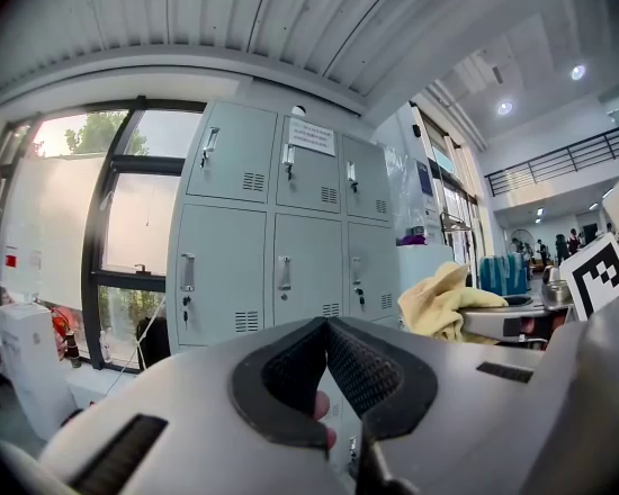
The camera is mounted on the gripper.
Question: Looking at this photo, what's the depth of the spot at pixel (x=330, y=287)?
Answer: around 605 mm

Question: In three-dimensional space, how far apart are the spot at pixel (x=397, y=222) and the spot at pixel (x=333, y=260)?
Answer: around 509 mm

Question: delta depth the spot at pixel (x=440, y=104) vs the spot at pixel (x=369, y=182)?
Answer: around 2096 mm

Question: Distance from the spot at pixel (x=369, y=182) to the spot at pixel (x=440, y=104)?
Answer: around 5145 mm

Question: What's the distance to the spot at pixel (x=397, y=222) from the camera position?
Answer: around 869 mm

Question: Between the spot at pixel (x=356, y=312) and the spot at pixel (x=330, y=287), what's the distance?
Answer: around 158 mm

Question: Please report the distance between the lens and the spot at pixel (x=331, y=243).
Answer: around 626 mm

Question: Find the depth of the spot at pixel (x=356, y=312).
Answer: around 636 mm

